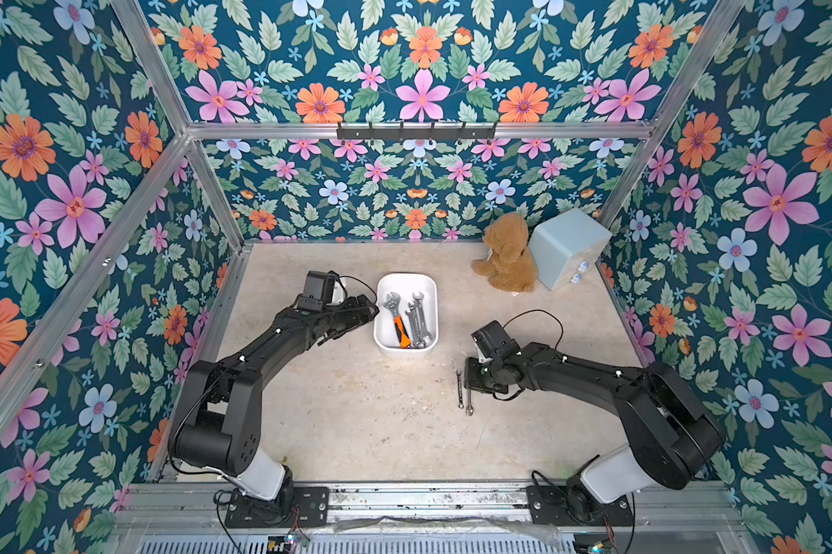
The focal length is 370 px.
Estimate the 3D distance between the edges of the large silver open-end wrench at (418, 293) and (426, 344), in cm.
15.7
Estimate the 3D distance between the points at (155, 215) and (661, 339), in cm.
129.5
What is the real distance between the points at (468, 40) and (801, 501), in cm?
105.2
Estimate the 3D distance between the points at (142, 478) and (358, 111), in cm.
98.4
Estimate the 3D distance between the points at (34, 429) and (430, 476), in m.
0.70
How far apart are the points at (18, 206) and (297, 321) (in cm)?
44.6
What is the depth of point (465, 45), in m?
0.81
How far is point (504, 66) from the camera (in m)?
0.85
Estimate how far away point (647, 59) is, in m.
0.84
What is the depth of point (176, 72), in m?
0.86
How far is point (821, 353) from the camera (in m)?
0.60
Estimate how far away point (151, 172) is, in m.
0.83
